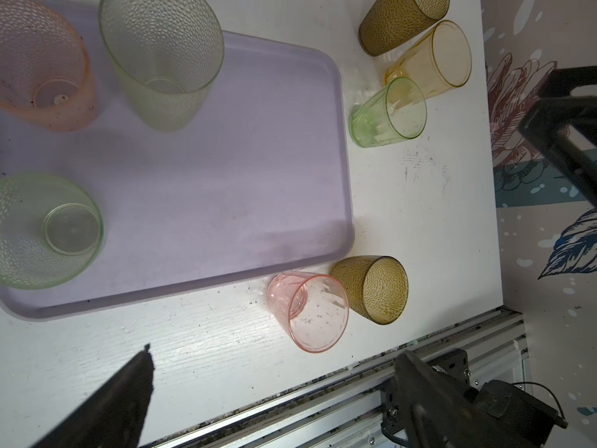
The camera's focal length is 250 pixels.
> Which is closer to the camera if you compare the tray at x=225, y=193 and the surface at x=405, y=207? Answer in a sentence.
The nearer one is the tray at x=225, y=193.
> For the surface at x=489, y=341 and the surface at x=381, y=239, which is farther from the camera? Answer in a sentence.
The surface at x=489, y=341 is deeper.
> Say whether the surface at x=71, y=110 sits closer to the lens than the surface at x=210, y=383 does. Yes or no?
Yes
